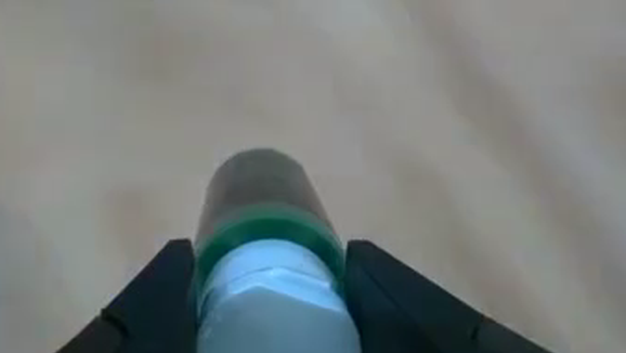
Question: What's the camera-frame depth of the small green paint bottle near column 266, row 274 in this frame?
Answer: Close to 0.087 meters.

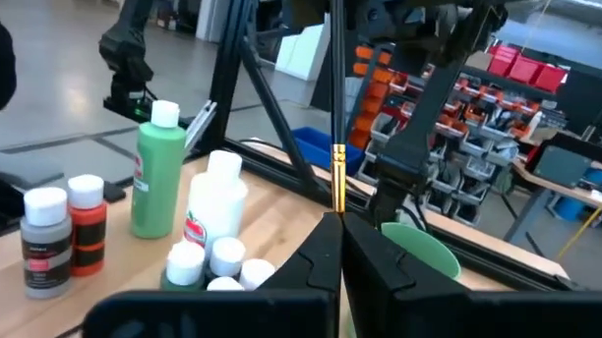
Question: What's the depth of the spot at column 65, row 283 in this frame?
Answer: Close to 0.292 meters.

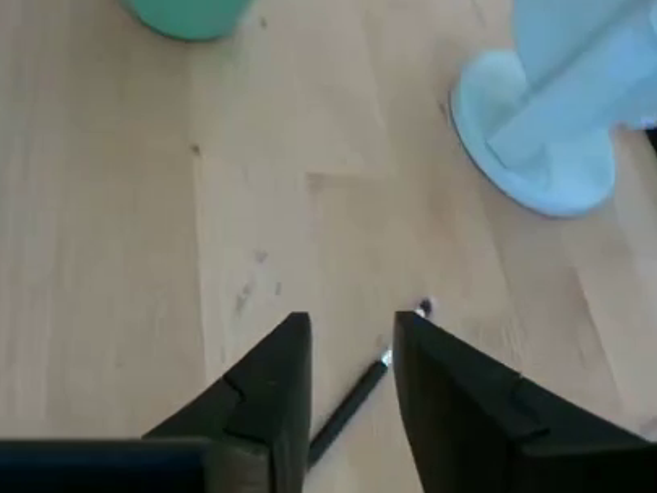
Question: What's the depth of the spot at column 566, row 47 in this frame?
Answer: Close to 0.218 meters.

